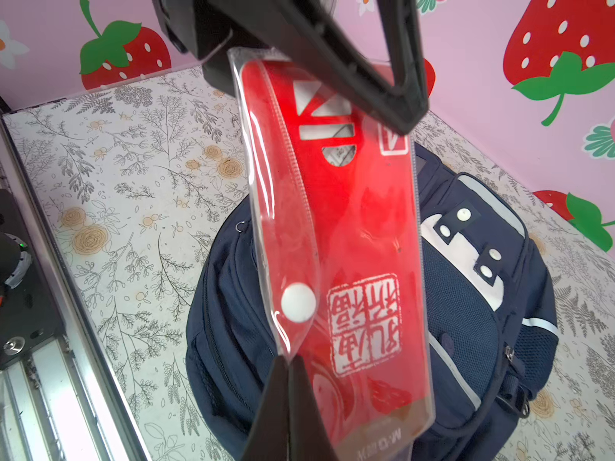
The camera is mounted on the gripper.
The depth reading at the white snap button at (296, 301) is 9.4 centimeters.
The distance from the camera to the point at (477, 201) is 37.5 centimeters.
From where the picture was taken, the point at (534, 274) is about 35.6 centimeters away.
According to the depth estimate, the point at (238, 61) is 9.1 centimeters from the camera.
